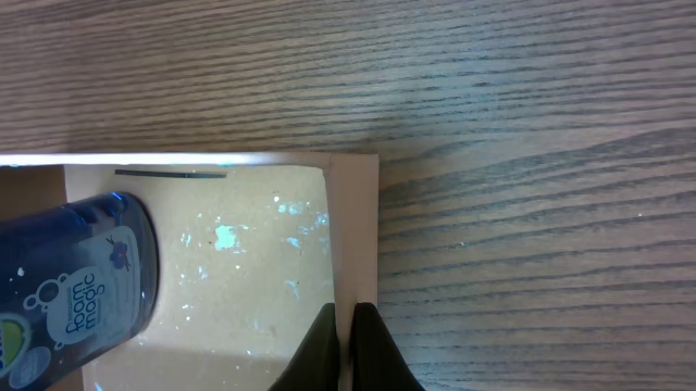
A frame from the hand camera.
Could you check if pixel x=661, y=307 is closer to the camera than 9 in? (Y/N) Y
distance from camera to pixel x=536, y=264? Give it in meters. That's 0.163 m.
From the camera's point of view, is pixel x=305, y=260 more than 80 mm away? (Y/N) Y
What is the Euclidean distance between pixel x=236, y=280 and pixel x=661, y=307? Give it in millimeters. It's about 201 mm.
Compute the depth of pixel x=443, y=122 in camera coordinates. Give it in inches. Estimated at 6.5 in.
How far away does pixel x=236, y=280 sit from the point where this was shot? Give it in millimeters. Depth: 189 mm.
